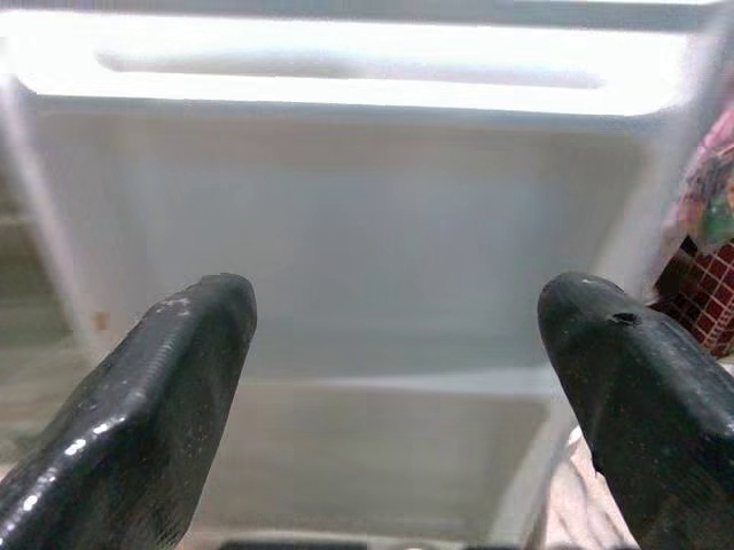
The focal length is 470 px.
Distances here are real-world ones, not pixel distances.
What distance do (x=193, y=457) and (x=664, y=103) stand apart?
28.3 centimetres

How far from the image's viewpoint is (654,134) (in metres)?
0.26

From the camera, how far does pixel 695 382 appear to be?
0.06m

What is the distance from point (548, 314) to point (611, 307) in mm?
18

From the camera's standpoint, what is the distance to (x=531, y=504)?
50.6cm

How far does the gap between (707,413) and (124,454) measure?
0.237 ft

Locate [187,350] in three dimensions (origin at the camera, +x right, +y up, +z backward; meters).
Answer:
(-0.027, -0.011, -0.069)

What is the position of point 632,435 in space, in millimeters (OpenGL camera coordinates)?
(40, -24, -70)

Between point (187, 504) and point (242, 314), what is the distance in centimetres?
3.5

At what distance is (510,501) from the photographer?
0.50 m

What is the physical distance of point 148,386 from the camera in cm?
6.1

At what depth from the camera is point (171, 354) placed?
0.07 metres

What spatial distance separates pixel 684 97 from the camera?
0.25m

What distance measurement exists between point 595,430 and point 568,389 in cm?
1.1

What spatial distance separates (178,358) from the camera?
66 millimetres

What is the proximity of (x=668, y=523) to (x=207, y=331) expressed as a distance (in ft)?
0.24

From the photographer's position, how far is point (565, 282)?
0.10 meters

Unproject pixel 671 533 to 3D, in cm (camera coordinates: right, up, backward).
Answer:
(4.0, -3.4, -6.2)
